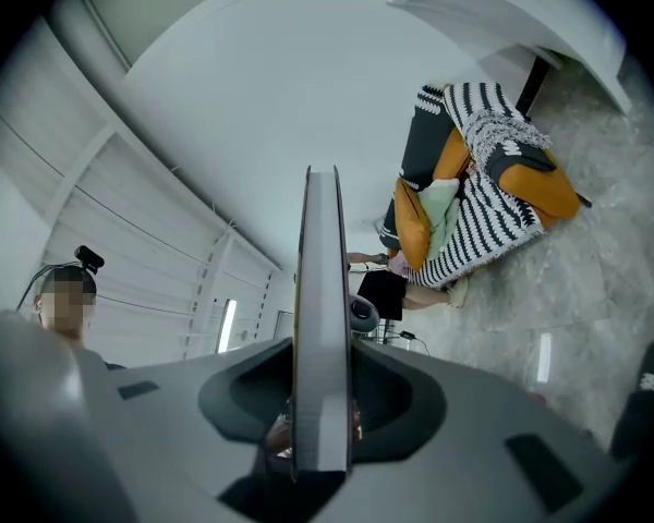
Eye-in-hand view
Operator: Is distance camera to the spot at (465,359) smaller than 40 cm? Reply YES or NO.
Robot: NO.
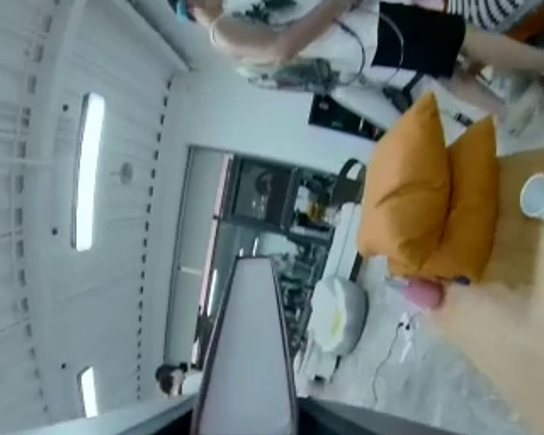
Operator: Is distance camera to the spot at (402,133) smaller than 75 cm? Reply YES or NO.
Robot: YES.
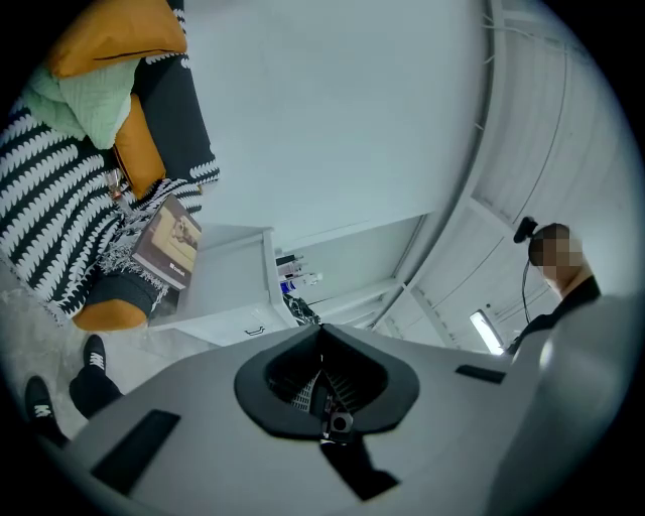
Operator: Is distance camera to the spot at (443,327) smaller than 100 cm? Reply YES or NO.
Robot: NO.
